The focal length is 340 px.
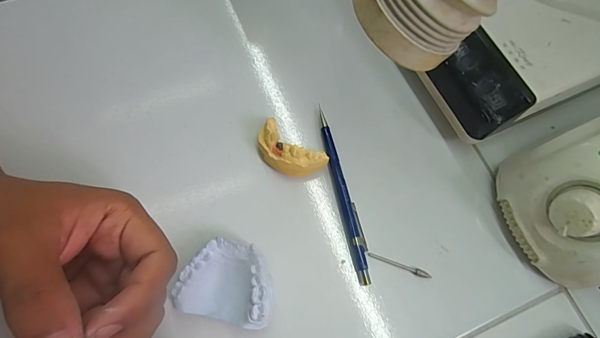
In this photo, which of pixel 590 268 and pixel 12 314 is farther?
pixel 590 268

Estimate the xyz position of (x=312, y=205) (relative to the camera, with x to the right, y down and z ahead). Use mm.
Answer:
(9, 27, 255)

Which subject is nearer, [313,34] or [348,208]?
[348,208]

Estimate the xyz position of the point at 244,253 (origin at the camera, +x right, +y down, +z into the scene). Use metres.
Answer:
(-0.038, 0.057, 0.229)

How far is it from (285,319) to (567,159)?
0.689 feet

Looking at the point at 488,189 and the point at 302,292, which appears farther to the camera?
the point at 488,189

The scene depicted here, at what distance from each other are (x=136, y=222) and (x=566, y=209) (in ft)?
0.798

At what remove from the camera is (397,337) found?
231 millimetres

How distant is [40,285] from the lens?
13.5 centimetres

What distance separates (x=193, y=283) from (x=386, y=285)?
13.2cm

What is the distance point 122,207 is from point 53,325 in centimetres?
6.0

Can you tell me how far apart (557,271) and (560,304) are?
33 mm

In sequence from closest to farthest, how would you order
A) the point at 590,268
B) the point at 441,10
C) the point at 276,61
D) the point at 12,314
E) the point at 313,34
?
the point at 12,314 < the point at 441,10 < the point at 590,268 < the point at 313,34 < the point at 276,61

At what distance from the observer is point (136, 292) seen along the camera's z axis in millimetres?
148

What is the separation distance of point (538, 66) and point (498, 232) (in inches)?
4.68

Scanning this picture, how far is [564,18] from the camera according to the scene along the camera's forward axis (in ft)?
0.788

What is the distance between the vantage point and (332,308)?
23.4 centimetres

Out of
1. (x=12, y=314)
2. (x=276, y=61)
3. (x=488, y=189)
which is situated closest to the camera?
(x=12, y=314)

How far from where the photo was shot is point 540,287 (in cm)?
24.4

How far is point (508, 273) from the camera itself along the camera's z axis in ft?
0.811

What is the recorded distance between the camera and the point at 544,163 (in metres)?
0.226

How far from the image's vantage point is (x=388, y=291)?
24.0cm

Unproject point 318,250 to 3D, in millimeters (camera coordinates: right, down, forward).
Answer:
(13, 59, 247)
